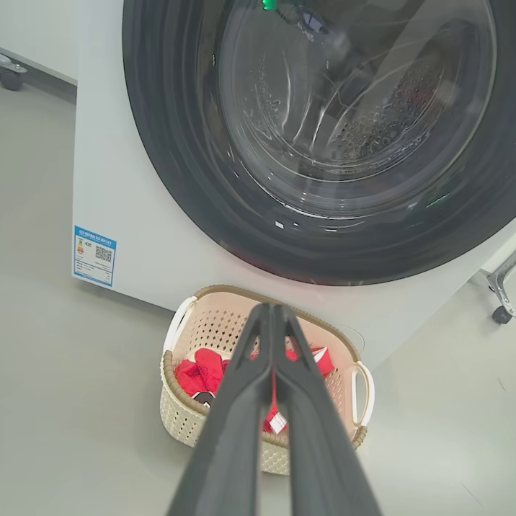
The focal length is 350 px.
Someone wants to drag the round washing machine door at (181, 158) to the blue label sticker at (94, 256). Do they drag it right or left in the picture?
left
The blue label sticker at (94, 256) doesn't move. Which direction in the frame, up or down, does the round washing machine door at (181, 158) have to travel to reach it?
down
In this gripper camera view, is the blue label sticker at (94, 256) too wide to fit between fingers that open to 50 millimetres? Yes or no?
yes
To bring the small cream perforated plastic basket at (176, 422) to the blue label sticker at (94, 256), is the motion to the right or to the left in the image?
left
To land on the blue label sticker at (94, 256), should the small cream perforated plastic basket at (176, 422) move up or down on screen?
up
